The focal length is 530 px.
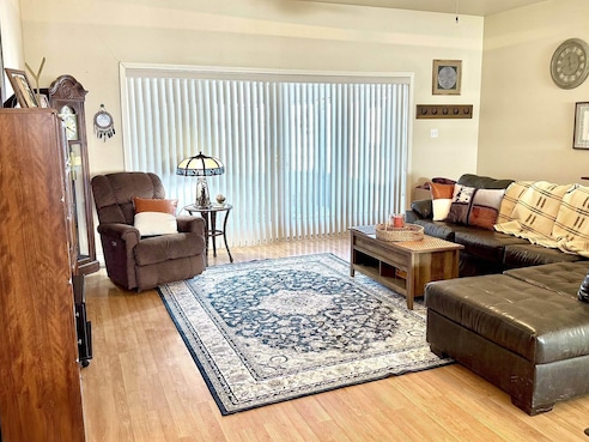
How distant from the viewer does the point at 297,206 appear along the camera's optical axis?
639 cm

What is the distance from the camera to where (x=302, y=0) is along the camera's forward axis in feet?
19.3

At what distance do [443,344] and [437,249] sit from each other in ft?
3.12

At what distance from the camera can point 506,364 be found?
269 cm

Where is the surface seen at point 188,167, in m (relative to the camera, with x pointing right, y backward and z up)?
(-1.04, -5.20, 0.53)

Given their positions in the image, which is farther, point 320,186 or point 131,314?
point 320,186

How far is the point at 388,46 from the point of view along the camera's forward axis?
6416 mm

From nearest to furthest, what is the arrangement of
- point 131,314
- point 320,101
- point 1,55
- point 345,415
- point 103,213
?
point 345,415 < point 1,55 < point 131,314 < point 103,213 < point 320,101

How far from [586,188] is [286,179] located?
3171 millimetres

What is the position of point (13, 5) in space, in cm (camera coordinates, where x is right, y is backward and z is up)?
(-232, -438, 179)

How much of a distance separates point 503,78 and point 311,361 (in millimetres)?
5018

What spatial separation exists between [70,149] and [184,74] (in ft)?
4.70

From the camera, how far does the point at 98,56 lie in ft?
17.1

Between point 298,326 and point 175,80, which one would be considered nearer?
point 298,326

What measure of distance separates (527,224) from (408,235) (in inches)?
49.5

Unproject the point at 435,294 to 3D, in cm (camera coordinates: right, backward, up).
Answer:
(85, -318, -44)

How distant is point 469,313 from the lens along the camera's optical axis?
292 centimetres

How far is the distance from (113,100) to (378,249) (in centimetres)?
307

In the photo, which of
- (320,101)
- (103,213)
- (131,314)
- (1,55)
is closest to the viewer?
(1,55)

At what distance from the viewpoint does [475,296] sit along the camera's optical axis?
2.98 meters

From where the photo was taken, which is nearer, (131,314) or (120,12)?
(131,314)

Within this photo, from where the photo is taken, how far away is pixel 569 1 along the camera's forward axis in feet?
18.2

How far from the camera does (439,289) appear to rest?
3167mm
